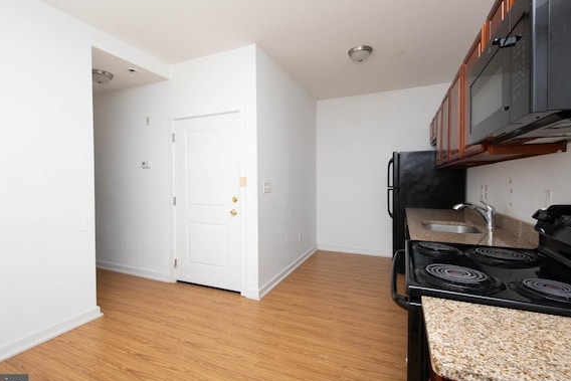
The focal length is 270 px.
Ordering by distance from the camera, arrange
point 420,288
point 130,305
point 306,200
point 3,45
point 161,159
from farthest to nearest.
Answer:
point 306,200 > point 161,159 > point 130,305 > point 3,45 > point 420,288

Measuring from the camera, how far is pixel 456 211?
3320 millimetres

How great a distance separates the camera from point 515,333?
2.37ft

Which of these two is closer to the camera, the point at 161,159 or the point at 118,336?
the point at 118,336

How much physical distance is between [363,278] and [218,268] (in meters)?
1.75

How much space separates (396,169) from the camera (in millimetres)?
3574

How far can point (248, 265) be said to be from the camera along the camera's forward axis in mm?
2863

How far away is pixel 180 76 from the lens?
3.09 metres

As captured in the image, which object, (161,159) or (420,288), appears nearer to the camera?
(420,288)

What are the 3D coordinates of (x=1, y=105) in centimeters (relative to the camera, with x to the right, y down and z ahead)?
(-196, -59, 182)

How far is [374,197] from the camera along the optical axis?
171 inches

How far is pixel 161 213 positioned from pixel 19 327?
156 centimetres

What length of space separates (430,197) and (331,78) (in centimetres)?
203

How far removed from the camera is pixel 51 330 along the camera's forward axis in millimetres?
2131

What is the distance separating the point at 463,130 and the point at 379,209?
276cm

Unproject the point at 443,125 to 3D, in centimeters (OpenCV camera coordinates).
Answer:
(148, -62, 255)

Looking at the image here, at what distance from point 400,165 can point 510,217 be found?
163 centimetres

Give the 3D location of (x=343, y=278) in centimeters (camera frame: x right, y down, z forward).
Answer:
(71, 108, 339)

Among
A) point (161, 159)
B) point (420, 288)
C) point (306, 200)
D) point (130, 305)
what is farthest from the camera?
point (306, 200)

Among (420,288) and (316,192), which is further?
(316,192)

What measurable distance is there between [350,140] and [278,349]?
11.1ft

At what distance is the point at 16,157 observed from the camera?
190cm

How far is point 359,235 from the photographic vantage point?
4487 millimetres
